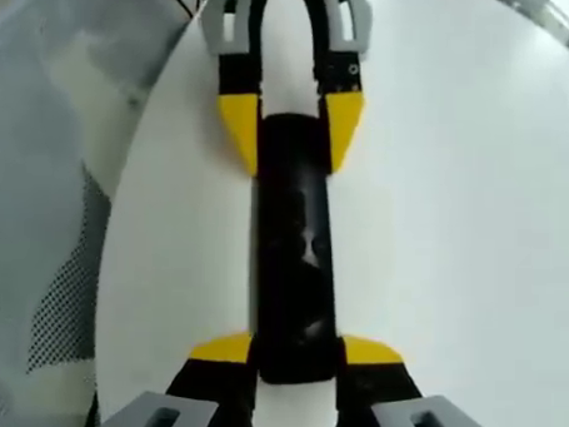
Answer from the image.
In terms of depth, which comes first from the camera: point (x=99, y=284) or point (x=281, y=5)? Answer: point (x=99, y=284)
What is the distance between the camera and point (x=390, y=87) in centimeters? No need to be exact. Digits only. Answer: 19
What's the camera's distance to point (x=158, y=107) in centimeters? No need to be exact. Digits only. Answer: 18
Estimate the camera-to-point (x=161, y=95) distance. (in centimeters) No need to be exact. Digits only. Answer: 19
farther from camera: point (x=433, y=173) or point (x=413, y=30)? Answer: point (x=413, y=30)
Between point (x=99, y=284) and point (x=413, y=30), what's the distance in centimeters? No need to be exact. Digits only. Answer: 40
